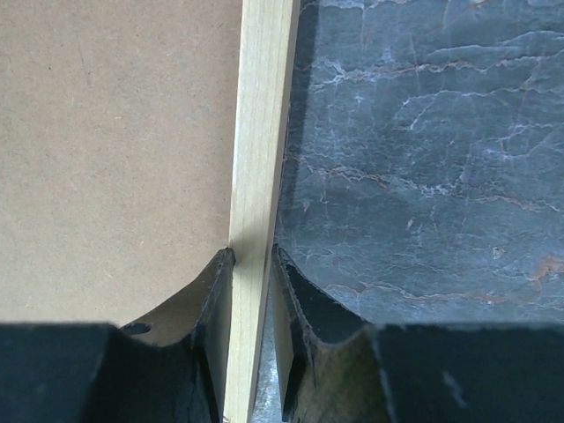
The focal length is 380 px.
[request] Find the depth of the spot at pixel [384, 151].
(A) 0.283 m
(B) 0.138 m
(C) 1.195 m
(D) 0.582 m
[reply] (B)
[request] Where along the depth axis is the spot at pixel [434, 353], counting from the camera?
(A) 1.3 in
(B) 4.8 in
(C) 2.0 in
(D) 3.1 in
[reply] (A)
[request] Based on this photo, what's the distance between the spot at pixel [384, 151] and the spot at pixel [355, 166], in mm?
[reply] 11 mm.
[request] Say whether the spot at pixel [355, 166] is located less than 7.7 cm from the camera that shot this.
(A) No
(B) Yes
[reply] (A)
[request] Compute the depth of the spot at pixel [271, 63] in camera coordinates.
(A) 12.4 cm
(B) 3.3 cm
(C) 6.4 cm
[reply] (A)
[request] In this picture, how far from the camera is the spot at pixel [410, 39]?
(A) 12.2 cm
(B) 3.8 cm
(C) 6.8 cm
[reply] (A)
